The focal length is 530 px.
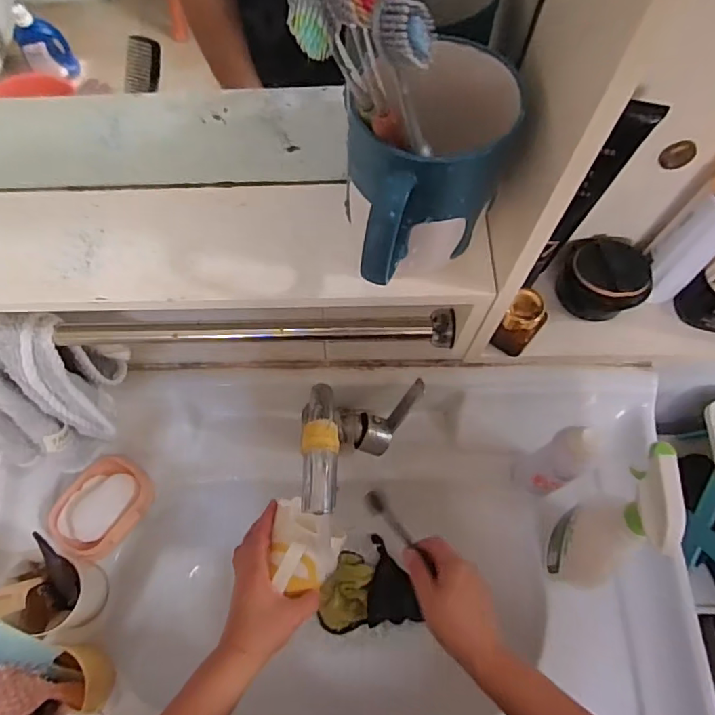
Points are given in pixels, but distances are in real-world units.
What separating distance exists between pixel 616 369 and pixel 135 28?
2.542 meters

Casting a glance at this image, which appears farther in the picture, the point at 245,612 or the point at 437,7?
the point at 245,612

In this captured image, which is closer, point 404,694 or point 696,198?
point 696,198

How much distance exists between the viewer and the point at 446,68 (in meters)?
0.288

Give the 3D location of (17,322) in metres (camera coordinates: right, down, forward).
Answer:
(-0.266, -0.026, 0.393)

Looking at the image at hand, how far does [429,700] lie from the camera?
26.15 inches

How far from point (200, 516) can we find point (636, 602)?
0.533 meters

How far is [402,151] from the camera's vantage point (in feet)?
0.861

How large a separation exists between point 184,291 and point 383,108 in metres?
0.168

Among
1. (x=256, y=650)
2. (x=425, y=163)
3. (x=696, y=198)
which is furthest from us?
(x=256, y=650)

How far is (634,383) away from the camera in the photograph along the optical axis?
2.230ft

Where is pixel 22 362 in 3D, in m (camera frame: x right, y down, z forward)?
(-0.269, 0.004, 0.403)

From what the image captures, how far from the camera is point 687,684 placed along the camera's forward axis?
0.560 metres

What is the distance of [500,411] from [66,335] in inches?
20.06

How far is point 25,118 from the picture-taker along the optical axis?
0.362 metres

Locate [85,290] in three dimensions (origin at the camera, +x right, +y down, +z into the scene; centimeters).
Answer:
(-18.2, -4.4, 34.1)

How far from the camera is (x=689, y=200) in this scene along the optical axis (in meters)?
0.392

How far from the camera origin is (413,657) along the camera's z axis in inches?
27.10

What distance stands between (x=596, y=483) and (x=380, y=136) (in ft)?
1.852

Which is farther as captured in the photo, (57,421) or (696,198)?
(57,421)

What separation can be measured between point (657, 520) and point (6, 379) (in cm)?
55.0

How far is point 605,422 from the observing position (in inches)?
26.99

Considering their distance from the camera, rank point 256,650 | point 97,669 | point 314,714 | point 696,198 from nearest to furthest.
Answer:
point 696,198 < point 256,650 < point 97,669 < point 314,714
